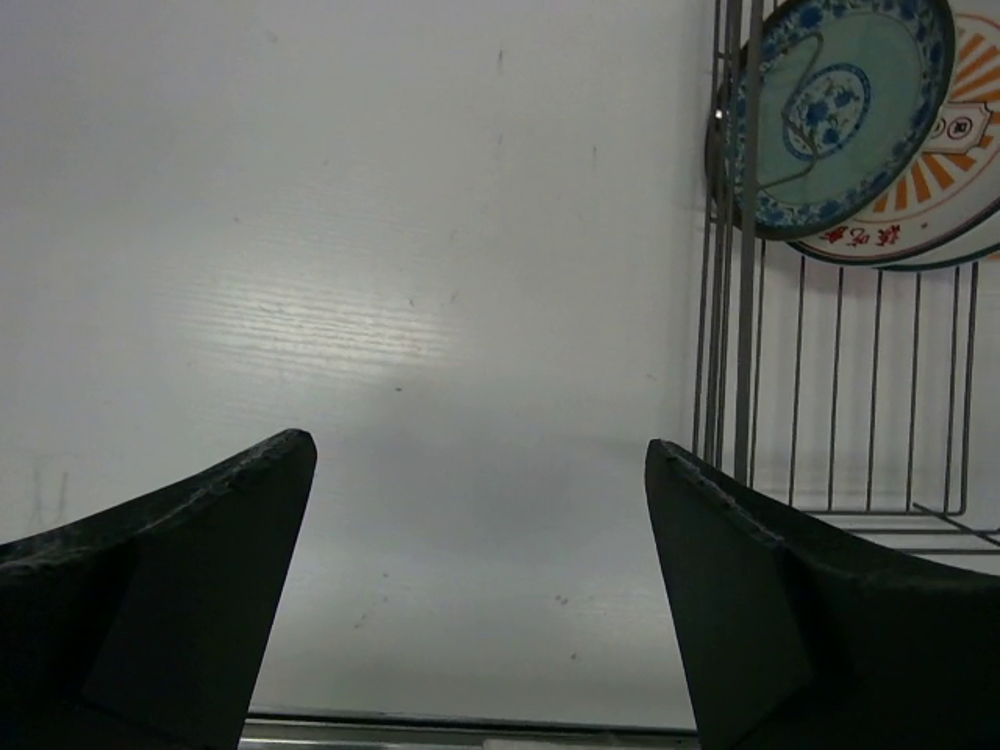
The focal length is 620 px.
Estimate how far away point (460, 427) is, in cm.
39.5
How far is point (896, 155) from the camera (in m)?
0.315
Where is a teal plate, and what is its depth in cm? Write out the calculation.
Position in the image: (855, 71)
Opposite edges: (760, 116), (934, 123)
Apparent span = sqrt((934 - 760)^2 + (123 - 116)^2) = 174 px
True span ≈ 9.6 cm
Distance from the camera = focal length * true span / apparent span = 620 * 9.6 / 174 = 34.2 cm
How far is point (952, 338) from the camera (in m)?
0.448
